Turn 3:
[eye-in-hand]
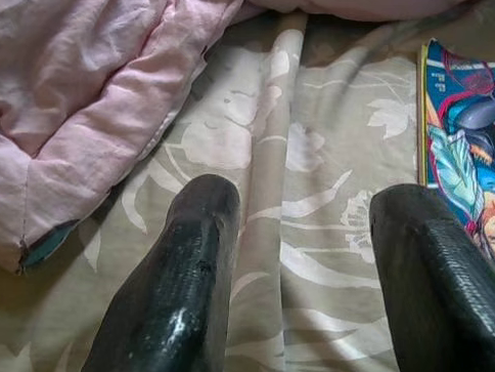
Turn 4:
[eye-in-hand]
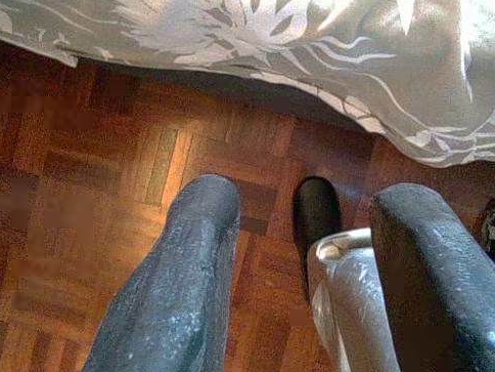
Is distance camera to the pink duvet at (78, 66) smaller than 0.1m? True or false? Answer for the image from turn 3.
false

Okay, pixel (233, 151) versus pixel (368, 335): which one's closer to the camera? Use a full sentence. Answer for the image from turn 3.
When pixel (233, 151) and pixel (368, 335) are compared by distance to the camera, the closer is pixel (368, 335).

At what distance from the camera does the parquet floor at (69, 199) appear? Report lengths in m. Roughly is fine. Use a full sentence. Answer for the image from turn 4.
In camera coordinates, the parquet floor at (69, 199) has a depth of 0.73m.

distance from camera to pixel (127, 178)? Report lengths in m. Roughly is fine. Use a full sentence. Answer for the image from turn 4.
The range from the camera to pixel (127, 178) is 0.71m.

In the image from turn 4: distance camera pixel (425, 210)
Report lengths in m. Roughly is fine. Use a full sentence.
Pixel (425, 210) is at a depth of 0.08m.

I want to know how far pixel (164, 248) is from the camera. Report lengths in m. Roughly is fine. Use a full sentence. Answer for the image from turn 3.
The picture puts pixel (164, 248) at a depth of 0.07m.

